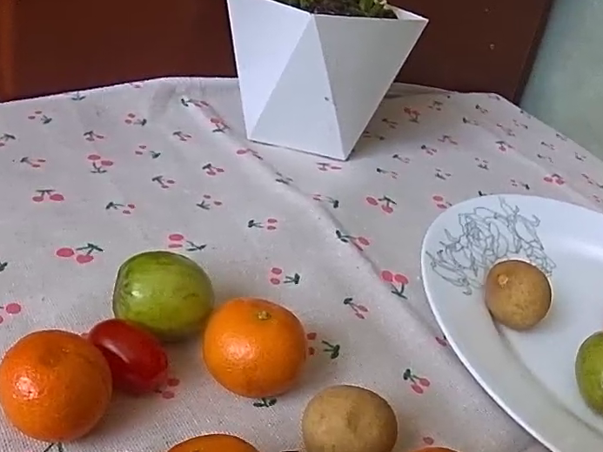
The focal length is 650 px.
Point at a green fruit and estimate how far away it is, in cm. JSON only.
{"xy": [163, 294], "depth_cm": 20.3}
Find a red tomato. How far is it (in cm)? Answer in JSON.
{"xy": [130, 355], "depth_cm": 19.3}
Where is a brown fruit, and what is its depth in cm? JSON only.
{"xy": [350, 431], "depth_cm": 17.3}
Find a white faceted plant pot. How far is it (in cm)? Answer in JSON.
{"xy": [322, 78], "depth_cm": 31.4}
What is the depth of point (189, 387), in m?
0.20
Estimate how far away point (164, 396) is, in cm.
19.8
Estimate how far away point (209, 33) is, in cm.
37.3
